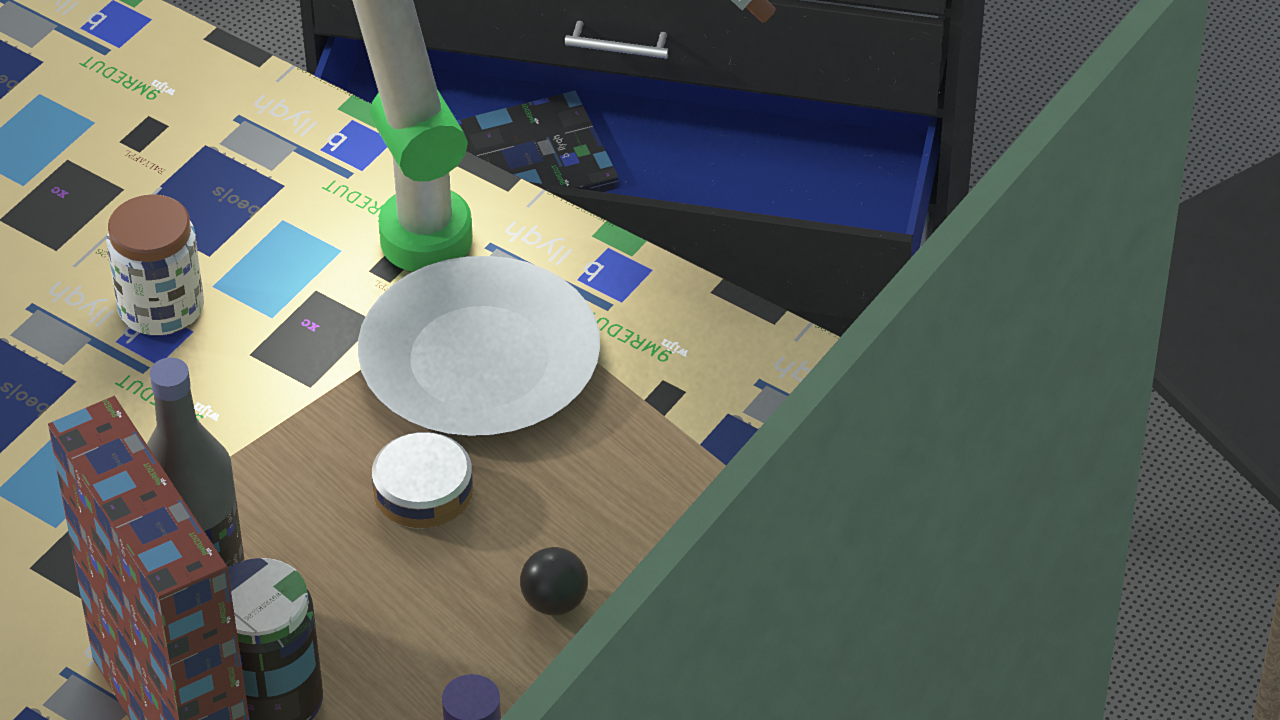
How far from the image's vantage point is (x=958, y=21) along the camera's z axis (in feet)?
13.215

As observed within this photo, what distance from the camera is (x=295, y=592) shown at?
114.08 inches

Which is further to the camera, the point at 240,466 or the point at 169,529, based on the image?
the point at 240,466

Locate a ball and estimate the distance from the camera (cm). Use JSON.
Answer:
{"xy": [554, 581], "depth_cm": 301.6}

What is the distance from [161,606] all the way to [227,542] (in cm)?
25.5

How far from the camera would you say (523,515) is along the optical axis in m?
3.129

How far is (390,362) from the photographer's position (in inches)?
127.28

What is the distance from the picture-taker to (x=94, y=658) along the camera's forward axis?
302.0 centimetres

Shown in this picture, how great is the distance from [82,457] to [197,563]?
14.1cm

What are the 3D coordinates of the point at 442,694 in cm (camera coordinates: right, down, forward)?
(-15.7, 26.7, 293.1)

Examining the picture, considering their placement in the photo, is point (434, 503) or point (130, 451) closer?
point (130, 451)

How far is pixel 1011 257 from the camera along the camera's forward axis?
103.25 inches

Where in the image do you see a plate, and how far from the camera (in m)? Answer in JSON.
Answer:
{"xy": [478, 345], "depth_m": 3.255}

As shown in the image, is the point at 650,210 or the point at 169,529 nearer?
the point at 169,529

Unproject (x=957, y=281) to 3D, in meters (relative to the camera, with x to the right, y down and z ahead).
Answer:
(0.220, -0.054, 2.547)

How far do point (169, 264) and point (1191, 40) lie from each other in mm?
950

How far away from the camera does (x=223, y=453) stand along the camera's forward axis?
2.917 metres

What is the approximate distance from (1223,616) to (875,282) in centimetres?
58.7

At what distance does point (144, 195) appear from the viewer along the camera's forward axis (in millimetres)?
3234
